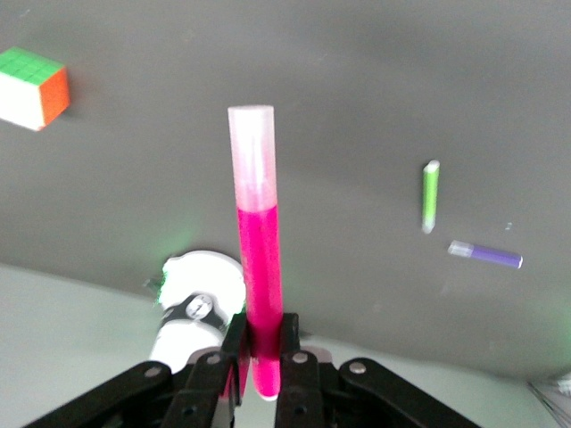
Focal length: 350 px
Depth to the coloured cube located at (32, 88), please. Give it in centimetres. No need to be exact. Just the number.
=> 40
The pink marker located at (256, 259) — depth, in centimetres? No need to be exact. Just the number.
=> 14
